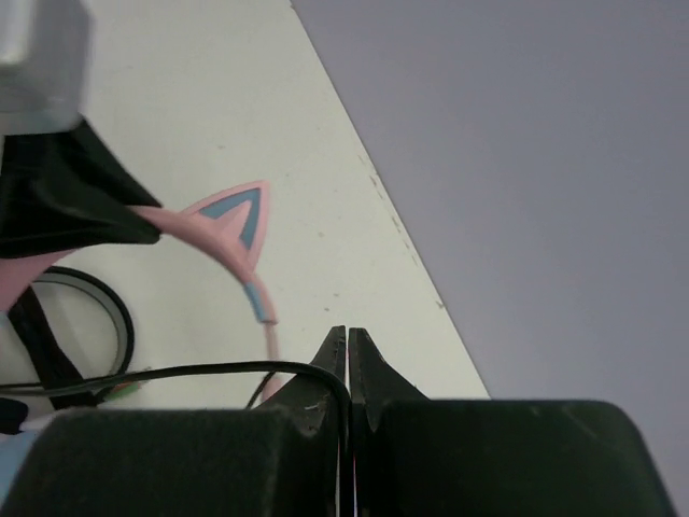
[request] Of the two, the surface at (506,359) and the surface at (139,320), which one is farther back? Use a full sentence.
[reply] Between the surface at (506,359) and the surface at (139,320), the more distant from the lens is the surface at (506,359).
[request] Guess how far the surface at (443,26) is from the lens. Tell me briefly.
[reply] The camera depth at the surface at (443,26) is 21.0 in.
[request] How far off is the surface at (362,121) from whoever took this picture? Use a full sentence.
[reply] The surface at (362,121) lies at roughly 27.2 in from the camera.
